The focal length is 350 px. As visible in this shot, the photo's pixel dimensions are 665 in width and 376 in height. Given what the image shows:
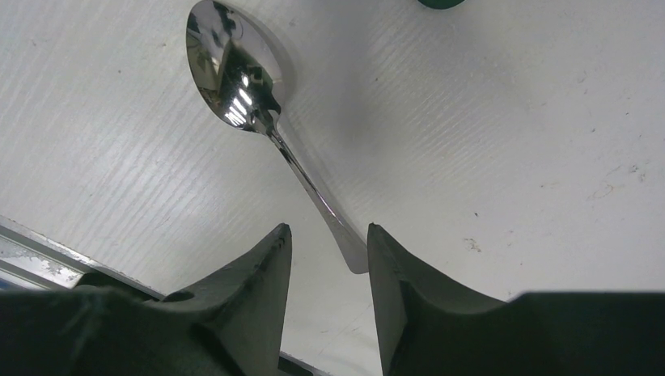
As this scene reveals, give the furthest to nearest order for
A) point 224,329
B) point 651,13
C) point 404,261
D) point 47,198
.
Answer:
point 47,198, point 651,13, point 404,261, point 224,329

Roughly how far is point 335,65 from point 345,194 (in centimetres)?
7.0

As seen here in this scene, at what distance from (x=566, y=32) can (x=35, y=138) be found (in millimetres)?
250

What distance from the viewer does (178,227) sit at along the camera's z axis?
203 mm

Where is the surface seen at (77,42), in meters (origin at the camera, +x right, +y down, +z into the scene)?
(-0.107, -0.061, 0.145)

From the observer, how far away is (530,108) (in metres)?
0.168

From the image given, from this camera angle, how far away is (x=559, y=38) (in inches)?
5.92

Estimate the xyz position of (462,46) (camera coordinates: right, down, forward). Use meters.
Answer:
(0.056, -0.062, 0.151)

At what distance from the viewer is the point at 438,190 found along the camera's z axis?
0.194 meters

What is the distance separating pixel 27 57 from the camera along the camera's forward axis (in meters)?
0.148

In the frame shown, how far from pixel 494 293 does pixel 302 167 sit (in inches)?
6.62

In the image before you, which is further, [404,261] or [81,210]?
[81,210]

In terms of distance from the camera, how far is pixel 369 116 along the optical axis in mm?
168

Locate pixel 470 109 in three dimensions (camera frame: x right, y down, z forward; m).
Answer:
(0.066, -0.038, 0.168)

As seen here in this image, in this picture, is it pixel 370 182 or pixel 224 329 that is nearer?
pixel 224 329

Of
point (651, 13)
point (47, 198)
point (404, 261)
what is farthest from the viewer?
point (47, 198)

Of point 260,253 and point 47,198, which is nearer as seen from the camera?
point 260,253

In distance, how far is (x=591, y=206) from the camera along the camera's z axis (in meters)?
0.204

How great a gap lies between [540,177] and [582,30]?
0.247 ft

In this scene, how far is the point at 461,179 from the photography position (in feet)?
0.623

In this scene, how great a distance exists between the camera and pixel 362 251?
219 millimetres

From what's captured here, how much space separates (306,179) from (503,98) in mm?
103
